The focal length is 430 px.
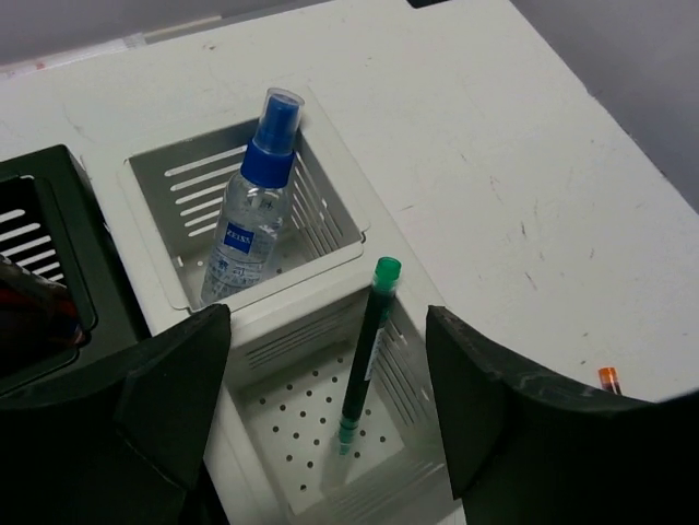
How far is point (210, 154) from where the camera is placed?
0.200m

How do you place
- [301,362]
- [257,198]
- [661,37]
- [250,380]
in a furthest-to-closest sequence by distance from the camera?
[661,37], [301,362], [250,380], [257,198]

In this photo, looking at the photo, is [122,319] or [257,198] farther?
[257,198]

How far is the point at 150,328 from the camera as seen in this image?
0.508 feet

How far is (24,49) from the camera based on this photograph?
357mm

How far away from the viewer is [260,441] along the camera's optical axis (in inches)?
9.44

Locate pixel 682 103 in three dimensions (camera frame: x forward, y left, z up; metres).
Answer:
(0.398, -0.320, 0.153)

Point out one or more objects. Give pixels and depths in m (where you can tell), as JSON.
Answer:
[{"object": "dark green-capped pen", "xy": [366, 351], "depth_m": 0.186}, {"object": "clear blue-capped bottle", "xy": [255, 213]}]

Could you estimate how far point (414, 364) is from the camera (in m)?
0.186

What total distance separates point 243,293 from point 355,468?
5.43 inches

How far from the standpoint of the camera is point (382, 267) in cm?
16.7

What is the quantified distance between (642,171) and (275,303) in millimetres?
393

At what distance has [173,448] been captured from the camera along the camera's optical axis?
0.102 m

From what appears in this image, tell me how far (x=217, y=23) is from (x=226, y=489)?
41.9 centimetres

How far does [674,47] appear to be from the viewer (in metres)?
0.388

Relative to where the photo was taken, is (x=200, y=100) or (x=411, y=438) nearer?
(x=411, y=438)

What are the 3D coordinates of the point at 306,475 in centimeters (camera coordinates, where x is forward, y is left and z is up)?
(23.6, 1.9, -11.5)

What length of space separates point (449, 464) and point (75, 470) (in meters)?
0.091
